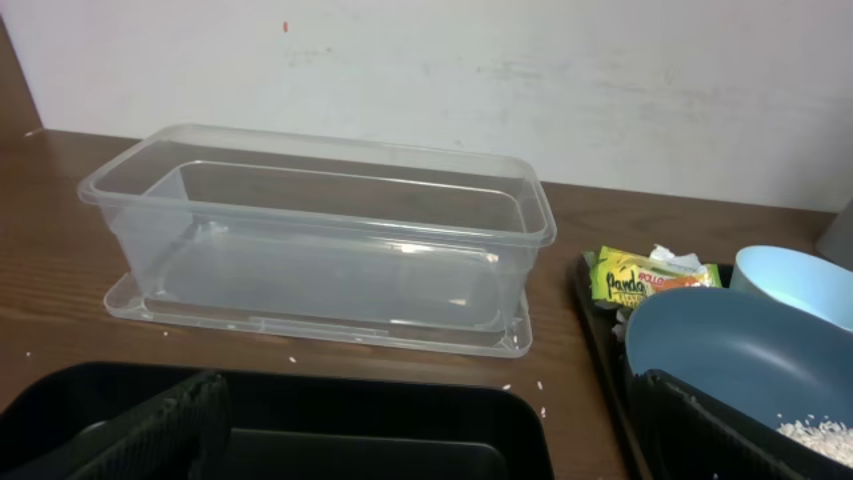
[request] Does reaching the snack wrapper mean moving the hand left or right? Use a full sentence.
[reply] Horizontally, the snack wrapper is offset from the gripper to the right.
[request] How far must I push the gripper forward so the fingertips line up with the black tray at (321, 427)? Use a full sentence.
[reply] Depth-wise, along the approach, the black tray at (321, 427) lies in front of the fingers by 11.0 cm.
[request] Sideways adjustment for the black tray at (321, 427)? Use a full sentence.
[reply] Centering the tool tip on the black tray at (321, 427) calls for a sideways translation of 6.3 cm left.
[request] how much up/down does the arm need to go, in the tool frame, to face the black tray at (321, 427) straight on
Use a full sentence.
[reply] Seen from the wrist camera, the black tray at (321, 427) sits off the gripper axis vertically, at 13.9 cm down.
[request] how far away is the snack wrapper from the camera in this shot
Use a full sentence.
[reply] The snack wrapper lies at roughly 35.0 cm from the camera.
